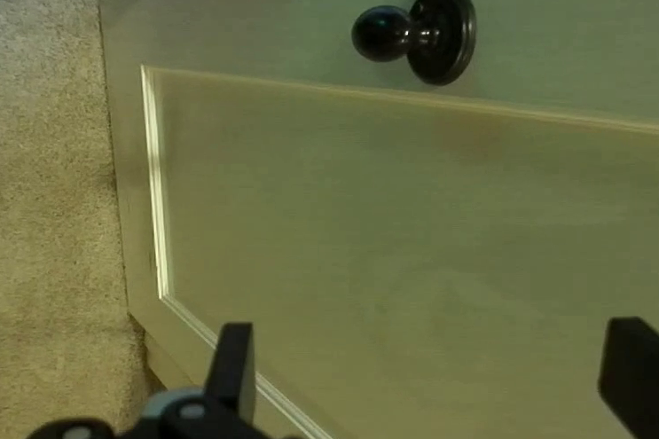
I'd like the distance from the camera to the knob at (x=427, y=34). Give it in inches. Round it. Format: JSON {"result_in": 19}
